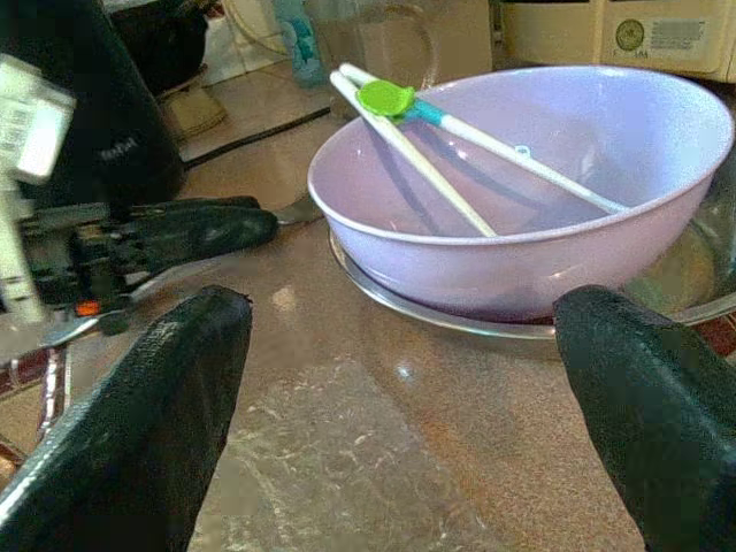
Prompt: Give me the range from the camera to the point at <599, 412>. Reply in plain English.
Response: About 8.0 centimetres from the camera.

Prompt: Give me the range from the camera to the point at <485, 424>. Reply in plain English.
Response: About 15.0 centimetres from the camera.

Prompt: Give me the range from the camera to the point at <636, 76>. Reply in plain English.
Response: About 18.6 centimetres from the camera.

